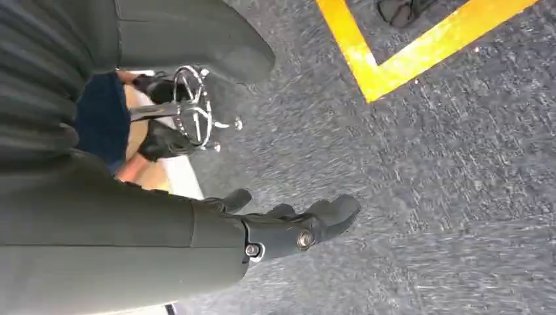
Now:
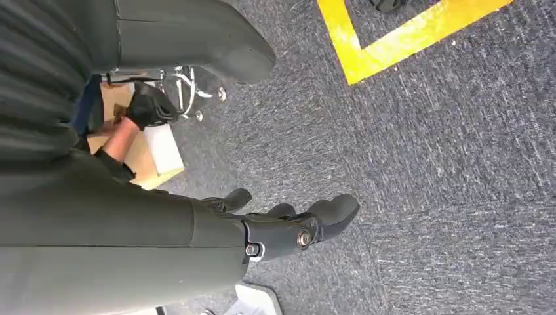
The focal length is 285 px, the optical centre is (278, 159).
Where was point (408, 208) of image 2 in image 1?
[445, 227]
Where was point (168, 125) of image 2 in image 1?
[185, 157]
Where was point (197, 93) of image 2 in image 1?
[214, 124]
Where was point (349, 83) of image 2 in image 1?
[368, 101]
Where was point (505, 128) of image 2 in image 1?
[548, 132]
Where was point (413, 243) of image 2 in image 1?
[456, 266]
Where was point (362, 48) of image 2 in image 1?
[379, 64]
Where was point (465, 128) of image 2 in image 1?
[501, 137]
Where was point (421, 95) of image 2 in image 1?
[447, 106]
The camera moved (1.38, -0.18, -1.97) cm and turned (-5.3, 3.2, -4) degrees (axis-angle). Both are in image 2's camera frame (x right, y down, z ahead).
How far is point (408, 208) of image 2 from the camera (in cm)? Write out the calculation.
Same point in image 1: (445, 227)
Lens distortion: small
With the camera's turn undone = (445, 227) rotated by (5.3, -3.2, 4) degrees = (417, 208)
Parallax in x = 417 − 408 = 9 px, too small to triangulate
Depth ≈ 63.9 cm
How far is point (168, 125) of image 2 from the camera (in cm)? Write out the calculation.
Same point in image 1: (185, 157)
Lens distortion: small
With the camera's turn undone = (185, 157) rotated by (5.3, -3.2, 4) degrees = (168, 123)
Parallax in y = 123 − 125 = -2 px, too small to triangulate
Depth ≈ 133.0 cm
